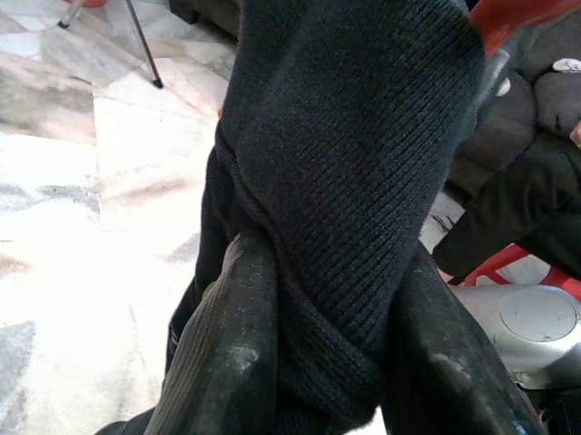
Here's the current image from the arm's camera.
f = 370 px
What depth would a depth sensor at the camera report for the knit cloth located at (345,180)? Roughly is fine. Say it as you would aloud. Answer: six centimetres
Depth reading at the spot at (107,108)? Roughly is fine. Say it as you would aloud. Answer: one hundred fifteen centimetres
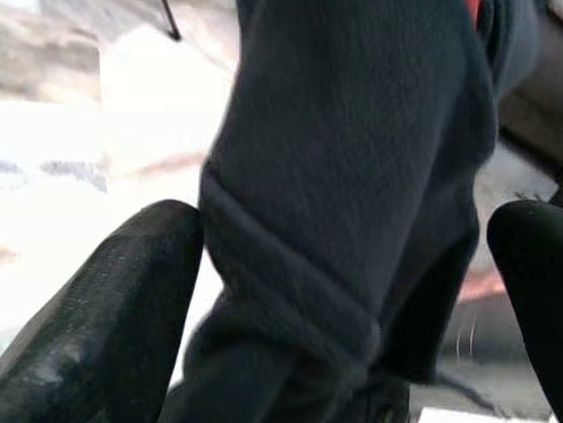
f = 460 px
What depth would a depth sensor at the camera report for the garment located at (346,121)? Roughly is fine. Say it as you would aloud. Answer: eight centimetres
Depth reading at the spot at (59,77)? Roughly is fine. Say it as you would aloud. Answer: one hundred twelve centimetres
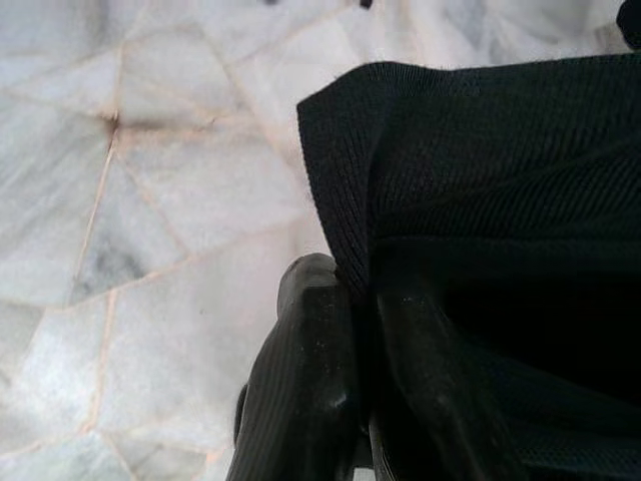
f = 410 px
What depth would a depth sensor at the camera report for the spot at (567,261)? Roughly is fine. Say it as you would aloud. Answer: nine centimetres
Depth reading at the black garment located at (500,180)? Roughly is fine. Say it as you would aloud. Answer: nine centimetres
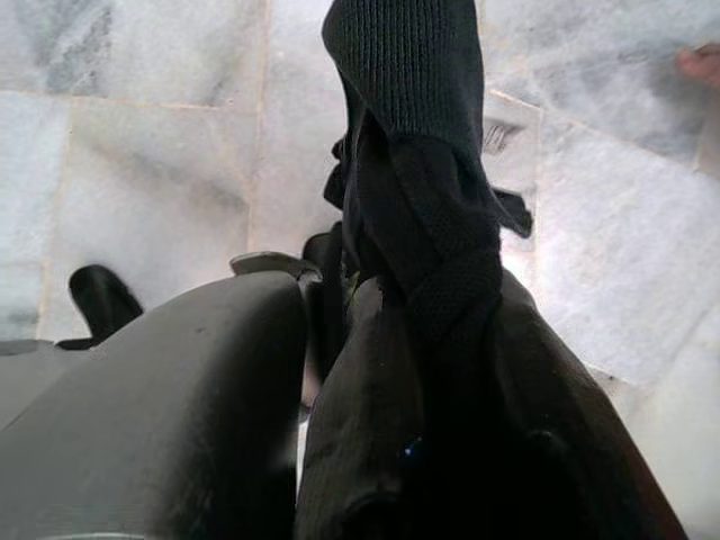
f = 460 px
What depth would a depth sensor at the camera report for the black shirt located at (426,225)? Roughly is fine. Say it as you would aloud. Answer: seven centimetres
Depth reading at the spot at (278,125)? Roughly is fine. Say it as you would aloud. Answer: fifty-nine centimetres
